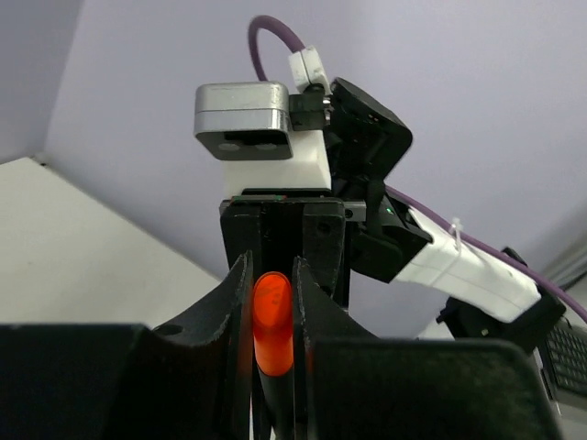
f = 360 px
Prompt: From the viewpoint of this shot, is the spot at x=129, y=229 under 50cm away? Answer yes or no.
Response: no

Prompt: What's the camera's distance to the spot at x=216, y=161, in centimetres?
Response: around 74.4cm

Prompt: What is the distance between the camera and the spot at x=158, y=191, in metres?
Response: around 0.799m

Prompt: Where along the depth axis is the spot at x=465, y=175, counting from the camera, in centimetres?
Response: around 66.6cm

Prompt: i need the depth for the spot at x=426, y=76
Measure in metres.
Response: around 0.608m

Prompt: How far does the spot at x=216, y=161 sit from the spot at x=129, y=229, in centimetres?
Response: around 23.2cm

